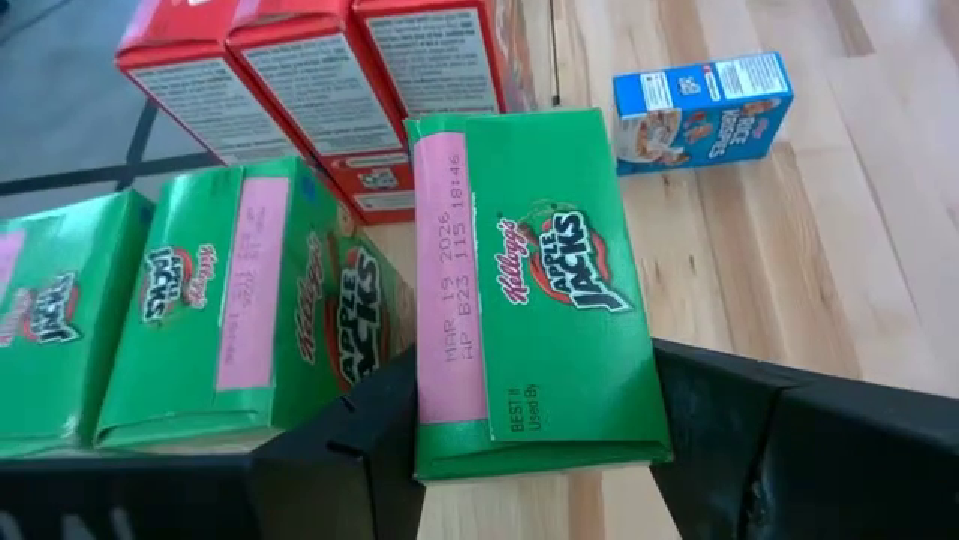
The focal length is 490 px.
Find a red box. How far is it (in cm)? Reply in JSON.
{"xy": [297, 44], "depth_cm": 16.1}
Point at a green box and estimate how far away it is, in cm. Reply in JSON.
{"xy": [541, 396], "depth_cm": 8.1}
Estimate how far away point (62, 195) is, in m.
1.642
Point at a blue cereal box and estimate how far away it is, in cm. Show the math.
Pixel: (700, 113)
Edge pixels: (617, 127), (790, 101)
Size in pixels = sqrt((790 - 617)**2 + (127 - 101)**2) = 175 px
Actual size ~ 12.2 cm
Depth = focal length * actual size / size in pixels = 490 * 12.2 / 175 = 34.2 cm
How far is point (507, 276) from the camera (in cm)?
9.0
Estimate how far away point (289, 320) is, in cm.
11.7
